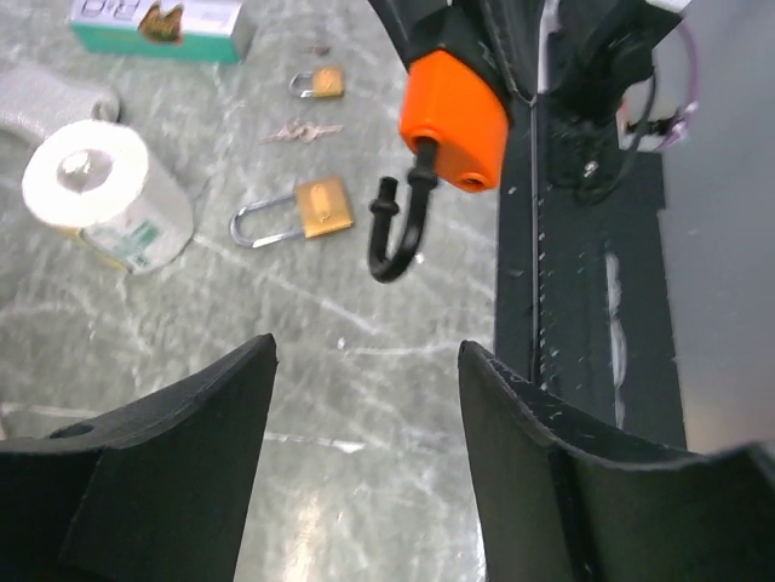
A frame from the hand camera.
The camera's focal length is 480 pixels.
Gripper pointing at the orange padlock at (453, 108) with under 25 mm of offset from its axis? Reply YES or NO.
NO
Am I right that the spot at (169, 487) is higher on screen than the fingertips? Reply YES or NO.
NO.
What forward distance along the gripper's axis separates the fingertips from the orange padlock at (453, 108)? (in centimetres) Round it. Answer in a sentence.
Depth-wise, along the approach, the orange padlock at (453, 108) lies in front of the fingers by 5 cm.
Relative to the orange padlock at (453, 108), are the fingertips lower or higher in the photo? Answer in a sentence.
In the photo, the fingertips appear lower than the orange padlock at (453, 108).
